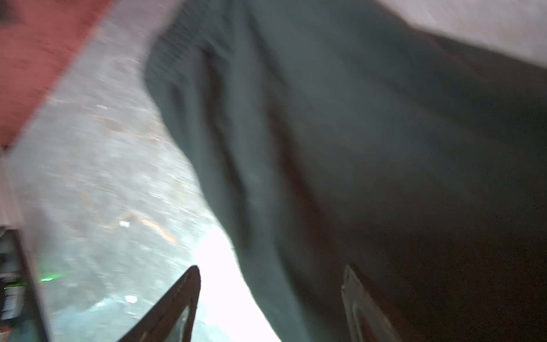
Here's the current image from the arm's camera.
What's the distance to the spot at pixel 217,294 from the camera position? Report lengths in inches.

Estimated at 7.5 in.

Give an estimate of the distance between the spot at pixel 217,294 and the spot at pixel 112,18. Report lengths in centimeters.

Roughly 47.0 cm in a straight line.

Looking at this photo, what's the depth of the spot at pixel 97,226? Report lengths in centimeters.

Close to 25.6 cm.

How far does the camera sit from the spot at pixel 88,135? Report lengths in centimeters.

Maybe 30.0 cm.

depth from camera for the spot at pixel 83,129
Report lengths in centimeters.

Somewhere near 30.7 cm.

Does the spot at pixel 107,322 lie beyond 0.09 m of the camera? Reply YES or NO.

YES.

